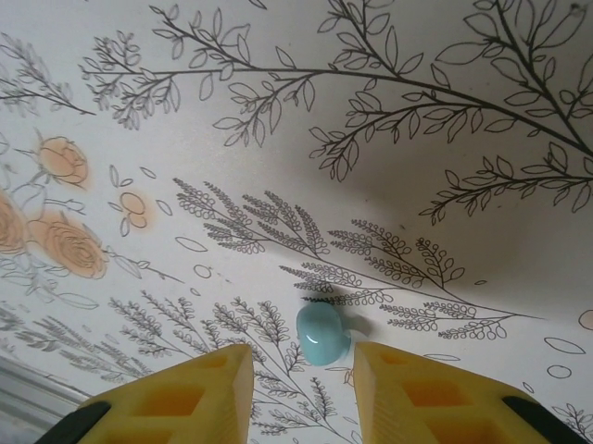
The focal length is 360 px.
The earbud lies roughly 1.8 cm from the fingertips.
